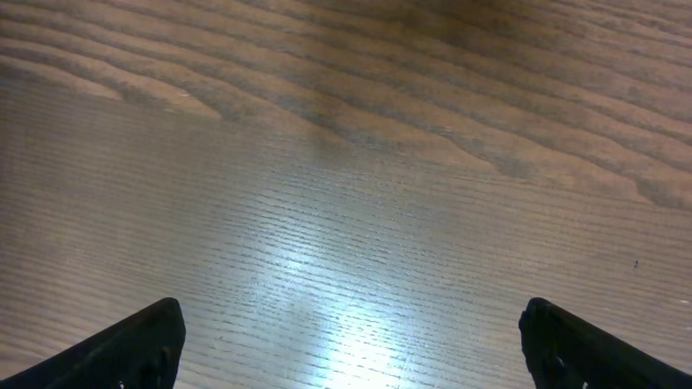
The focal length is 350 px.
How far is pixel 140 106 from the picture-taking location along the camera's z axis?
20.5 centimetres

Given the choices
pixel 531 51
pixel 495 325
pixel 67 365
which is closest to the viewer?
pixel 67 365

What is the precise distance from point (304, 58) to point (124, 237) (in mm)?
157

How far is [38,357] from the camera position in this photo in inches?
9.32

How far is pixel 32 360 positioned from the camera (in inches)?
9.34

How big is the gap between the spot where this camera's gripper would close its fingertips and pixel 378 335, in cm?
14.0

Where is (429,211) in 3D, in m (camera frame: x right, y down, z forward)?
(0.048, 0.009, 0.207)

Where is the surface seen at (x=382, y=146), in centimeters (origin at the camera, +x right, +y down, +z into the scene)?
(1.9, -2.8, 20.2)

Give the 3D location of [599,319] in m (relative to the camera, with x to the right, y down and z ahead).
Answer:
(0.154, 0.076, 0.213)

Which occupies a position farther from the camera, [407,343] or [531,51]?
[407,343]

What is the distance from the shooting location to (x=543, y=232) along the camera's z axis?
0.206 meters

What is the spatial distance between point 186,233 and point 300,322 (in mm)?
90

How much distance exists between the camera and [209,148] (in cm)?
20.7

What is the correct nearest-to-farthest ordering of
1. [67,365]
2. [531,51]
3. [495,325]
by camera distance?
1. [67,365]
2. [531,51]
3. [495,325]

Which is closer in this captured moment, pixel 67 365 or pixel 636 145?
pixel 67 365

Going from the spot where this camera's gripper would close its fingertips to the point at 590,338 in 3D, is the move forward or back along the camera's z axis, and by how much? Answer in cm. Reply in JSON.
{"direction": "back", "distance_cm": 2.6}

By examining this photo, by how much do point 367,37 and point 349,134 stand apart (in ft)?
0.177

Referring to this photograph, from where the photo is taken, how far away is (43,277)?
0.742 feet

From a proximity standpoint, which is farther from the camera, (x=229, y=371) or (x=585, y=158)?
(x=229, y=371)

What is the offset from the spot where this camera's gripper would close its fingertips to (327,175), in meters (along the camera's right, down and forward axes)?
(-0.012, -0.046, 0.111)

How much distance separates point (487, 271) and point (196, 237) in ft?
0.588

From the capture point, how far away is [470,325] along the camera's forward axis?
0.715 feet

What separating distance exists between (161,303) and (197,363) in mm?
175

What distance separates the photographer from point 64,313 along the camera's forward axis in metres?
0.230

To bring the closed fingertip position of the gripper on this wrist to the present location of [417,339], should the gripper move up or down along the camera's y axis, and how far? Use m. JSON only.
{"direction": "down", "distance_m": 0.057}

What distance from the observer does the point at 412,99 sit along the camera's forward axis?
0.197 meters

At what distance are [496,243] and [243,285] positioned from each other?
6.19 inches
